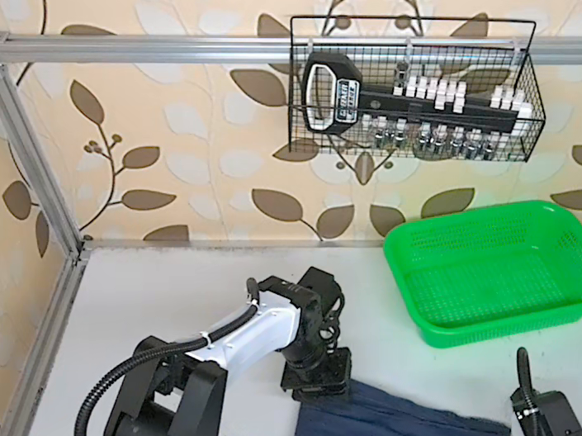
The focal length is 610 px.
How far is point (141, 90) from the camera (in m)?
1.00
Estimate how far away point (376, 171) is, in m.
1.13
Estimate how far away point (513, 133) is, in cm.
86.6
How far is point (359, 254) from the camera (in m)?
1.22
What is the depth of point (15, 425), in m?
1.03
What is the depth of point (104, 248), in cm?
124.3
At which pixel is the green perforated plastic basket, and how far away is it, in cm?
(469, 275), 117.4 cm
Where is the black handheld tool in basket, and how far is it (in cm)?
(334, 99), 86.7 cm
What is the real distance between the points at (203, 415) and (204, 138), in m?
0.66
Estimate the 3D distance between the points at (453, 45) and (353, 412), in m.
0.58
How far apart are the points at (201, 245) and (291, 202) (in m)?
0.21
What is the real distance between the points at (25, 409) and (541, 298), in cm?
94.6
